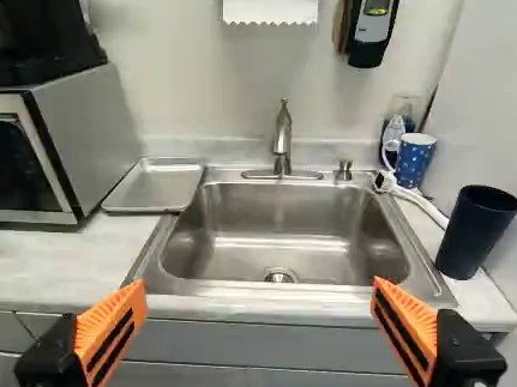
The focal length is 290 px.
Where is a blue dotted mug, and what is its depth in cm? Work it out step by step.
Pixel: (416, 145)
Edge pixels: (397, 182), (416, 133)
Size in the image = sqrt((416 - 397)^2 + (182 - 133)^2) = 53 px
Actual size: about 14.2 cm
Depth = focal length * actual size / size in the image = 290 * 14.2 / 53 = 77.7 cm
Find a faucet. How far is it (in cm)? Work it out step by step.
Pixel: (283, 171)
Edge pixels: (282, 100), (282, 179)
Size in the image = 179 - 100 = 79 px
Actual size: about 23.0 cm
Depth = focal length * actual size / size in the image = 290 * 23.0 / 79 = 84.4 cm
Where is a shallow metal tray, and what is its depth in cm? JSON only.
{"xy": [161, 185], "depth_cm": 87.3}
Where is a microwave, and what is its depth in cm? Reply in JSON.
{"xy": [48, 147], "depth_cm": 57.9}
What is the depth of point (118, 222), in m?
0.73
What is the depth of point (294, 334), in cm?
55.0
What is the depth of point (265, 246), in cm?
95.2
